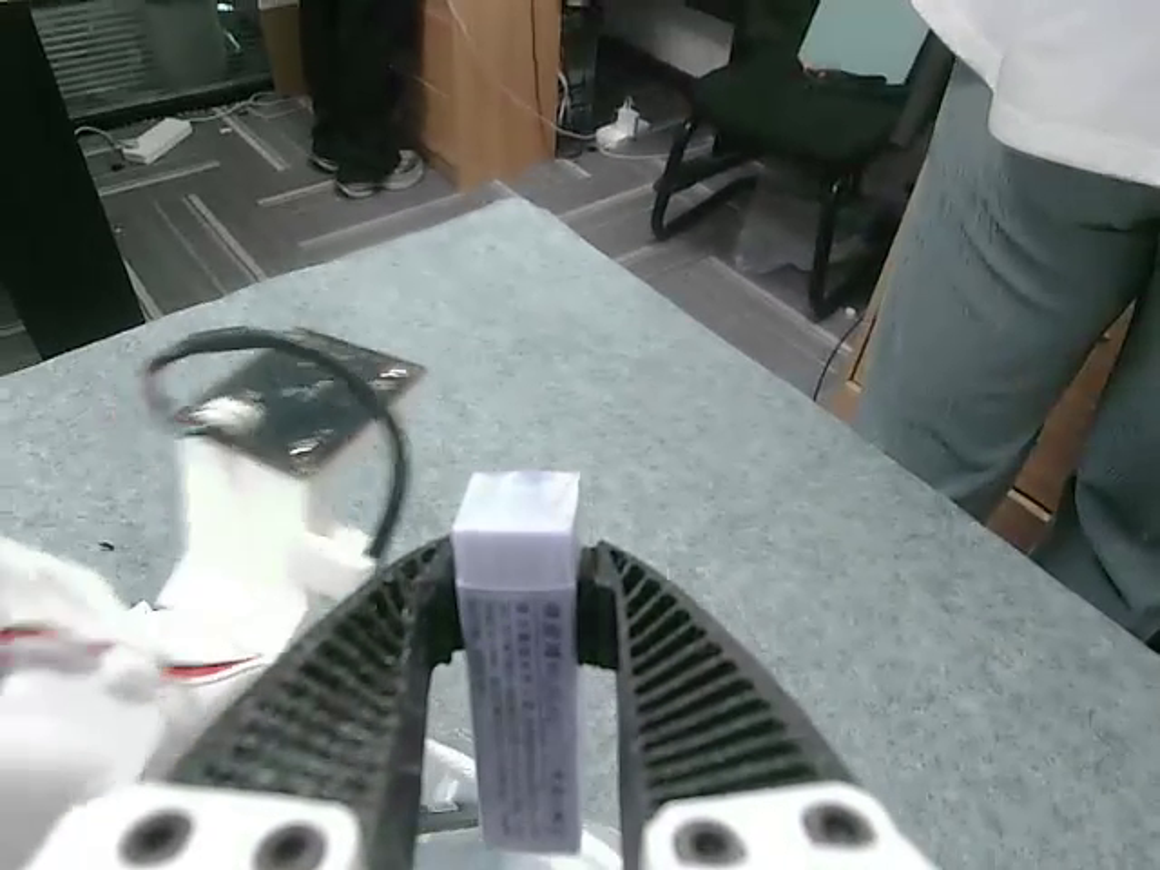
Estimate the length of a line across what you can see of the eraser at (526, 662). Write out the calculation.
Physical span ≈ 1.7 cm
Edge pixels: (469, 662), (577, 662)
Span in pixels = 577 − 469 = 108 px
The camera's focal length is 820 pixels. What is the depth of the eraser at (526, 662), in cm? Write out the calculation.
Distance = focal length × physical span ÷ span in pixels = 820 × 1.7 ÷ 108 = 12.9 cm
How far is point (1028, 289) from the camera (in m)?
0.58
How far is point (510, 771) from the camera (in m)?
0.14
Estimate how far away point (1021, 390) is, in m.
0.64
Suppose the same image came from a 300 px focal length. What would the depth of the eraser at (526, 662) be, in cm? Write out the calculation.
Distance = focal length × physical span ÷ span in pixels = 300 × 1.7 ÷ 108 = 4.7 cm
